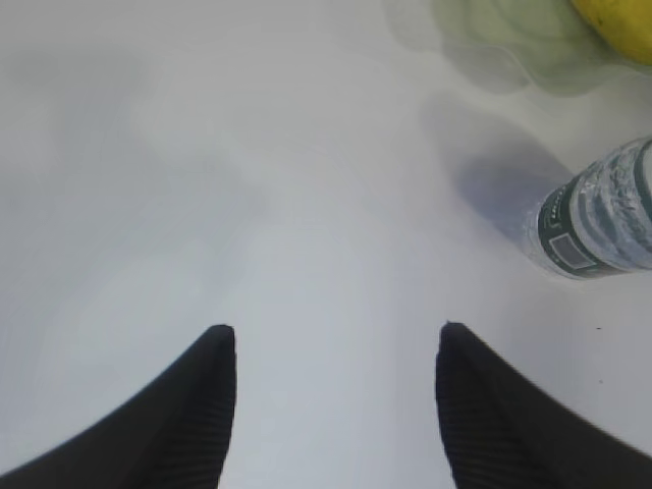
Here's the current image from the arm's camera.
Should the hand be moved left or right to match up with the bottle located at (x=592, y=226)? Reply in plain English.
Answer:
Aligning the TCP with the bottle located at (x=592, y=226) requires a shift to the right.
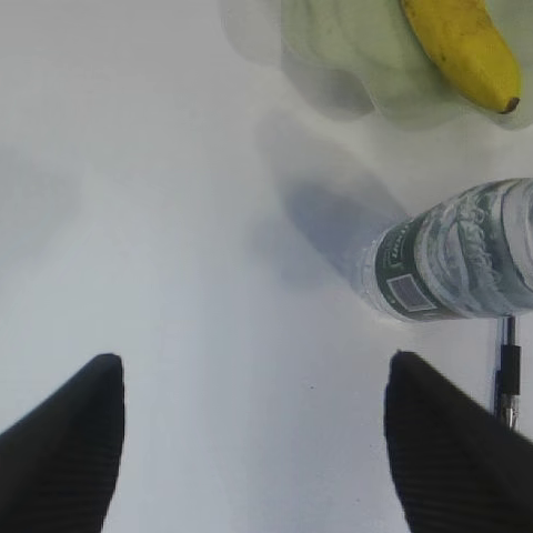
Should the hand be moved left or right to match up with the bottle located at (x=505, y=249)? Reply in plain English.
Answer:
Aligning the TCP with the bottle located at (x=505, y=249) requires a shift to the right.
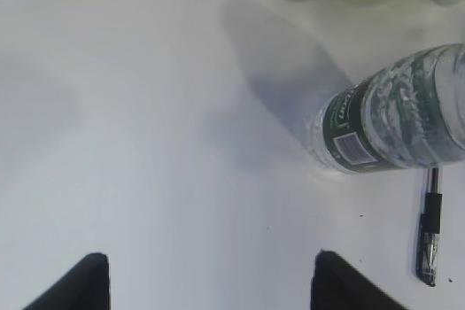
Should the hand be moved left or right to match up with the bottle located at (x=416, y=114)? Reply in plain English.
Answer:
Aligning the TCP with the bottle located at (x=416, y=114) requires a shift to the right.
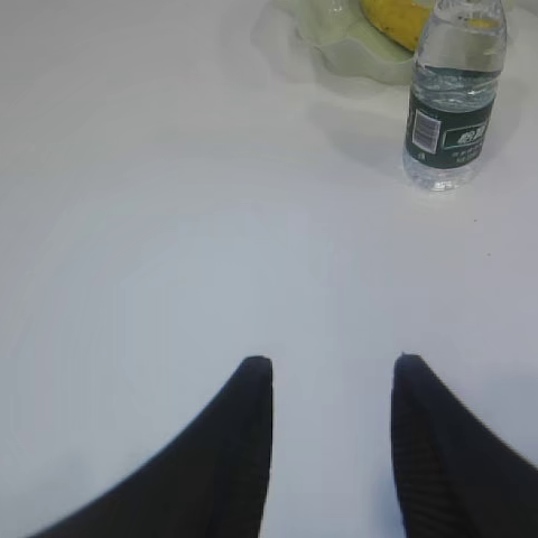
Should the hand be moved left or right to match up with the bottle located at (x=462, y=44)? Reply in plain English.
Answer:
Aligning the TCP with the bottle located at (x=462, y=44) requires a shift to the right.
